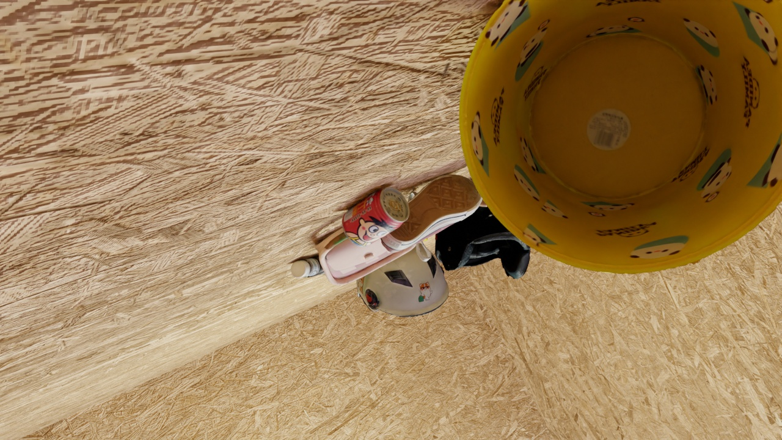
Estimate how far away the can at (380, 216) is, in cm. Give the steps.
Opposite edges: (346, 235), (405, 197)
True size ≈ 11.1 cm
Size in the image = √((405 - 346)² + (235 - 197)²) = 70 px
Focal length ≈ 560 px
Distance from the camera = focal length × true size / size in the image = 560 × 11.1 / 70 = 88.8 cm
